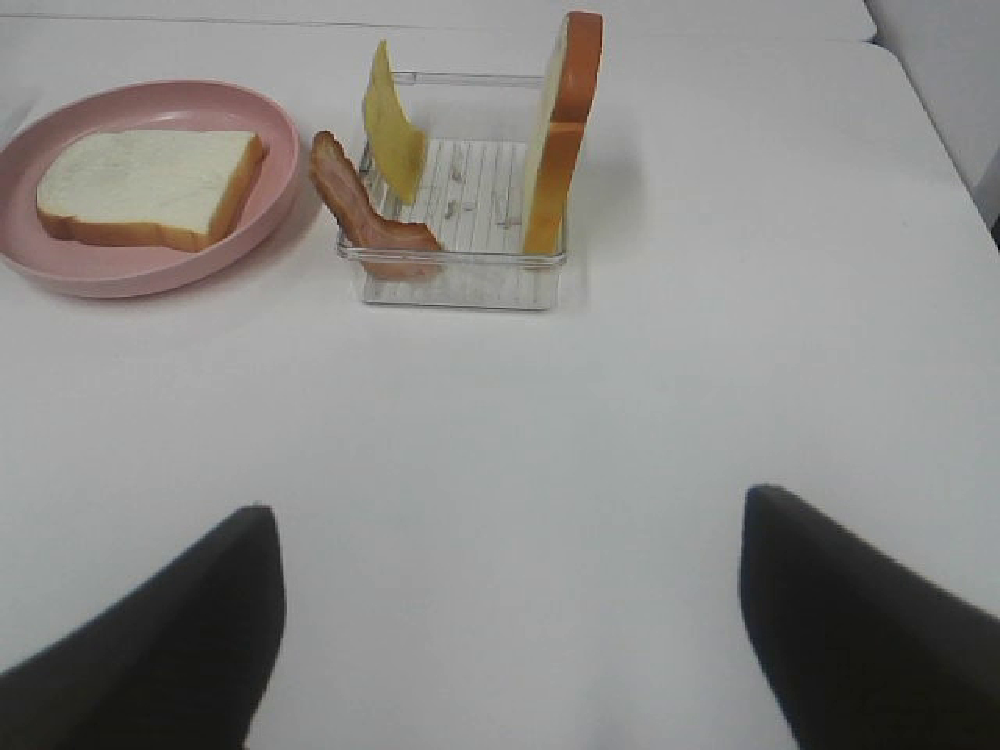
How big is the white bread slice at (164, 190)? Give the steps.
Actual span: about 13.6 cm
Edges: (38, 187), (247, 192)
Apparent span = sqrt((247 - 38)^2 + (192 - 187)^2) = 209 px
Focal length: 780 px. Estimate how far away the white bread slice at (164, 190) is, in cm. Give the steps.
Distance = focal length * actual span / apparent span = 780 * 13.6 / 209 = 50.8 cm
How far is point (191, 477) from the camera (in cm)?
40.2
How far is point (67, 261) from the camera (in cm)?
49.6
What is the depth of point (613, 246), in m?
0.511
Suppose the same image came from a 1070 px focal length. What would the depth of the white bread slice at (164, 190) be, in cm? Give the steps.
Distance = focal length * actual span / apparent span = 1070 * 13.6 / 209 = 69.6 cm
